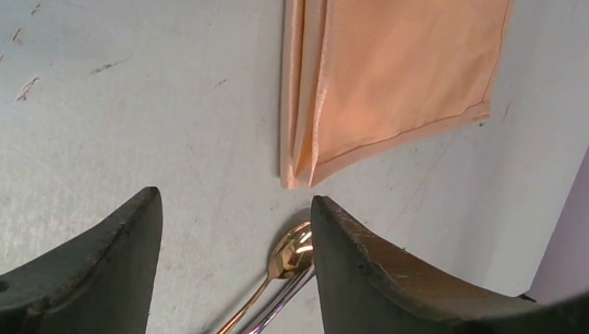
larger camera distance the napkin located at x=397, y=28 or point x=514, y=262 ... point x=514, y=262
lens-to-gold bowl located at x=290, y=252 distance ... 0.30 meters
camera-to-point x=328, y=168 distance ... 0.30 meters
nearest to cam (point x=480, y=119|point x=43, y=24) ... point x=43, y=24
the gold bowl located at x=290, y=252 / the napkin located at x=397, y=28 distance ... 0.16 meters
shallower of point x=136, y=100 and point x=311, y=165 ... point x=136, y=100
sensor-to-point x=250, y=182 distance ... 0.26 meters
